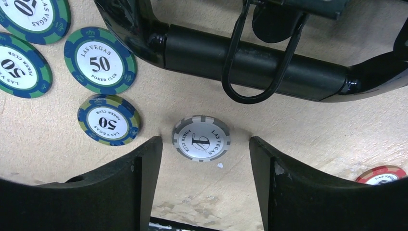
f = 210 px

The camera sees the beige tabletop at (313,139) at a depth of 153 mm.
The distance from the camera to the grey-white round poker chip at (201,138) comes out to 146 mm.
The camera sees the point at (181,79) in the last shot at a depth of 127 mm.
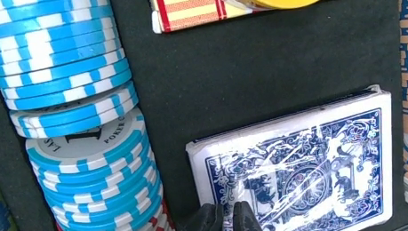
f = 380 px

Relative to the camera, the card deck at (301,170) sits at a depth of 154 mm.
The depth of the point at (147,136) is 141 mm.
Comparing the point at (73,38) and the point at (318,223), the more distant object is the point at (318,223).
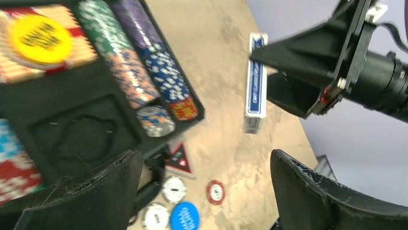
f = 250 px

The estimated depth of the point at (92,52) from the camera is 286 mm.
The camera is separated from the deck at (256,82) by 235 mm.
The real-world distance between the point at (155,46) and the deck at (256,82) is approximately 164 mm.
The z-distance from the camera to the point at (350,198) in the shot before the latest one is 165 mm.
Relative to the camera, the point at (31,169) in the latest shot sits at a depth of 218 mm.
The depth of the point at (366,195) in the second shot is 167 mm.
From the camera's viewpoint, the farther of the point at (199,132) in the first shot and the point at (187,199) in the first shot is the point at (187,199) in the first shot.
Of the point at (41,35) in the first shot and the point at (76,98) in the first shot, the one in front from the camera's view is the point at (41,35) in the first shot.
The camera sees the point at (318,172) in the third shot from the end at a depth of 83 mm.
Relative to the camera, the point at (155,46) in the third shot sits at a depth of 337 mm.
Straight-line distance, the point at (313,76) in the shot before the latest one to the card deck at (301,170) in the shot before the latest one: 39 mm.
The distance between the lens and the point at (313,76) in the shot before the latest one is 154 mm.
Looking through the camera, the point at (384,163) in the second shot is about 167 mm away.
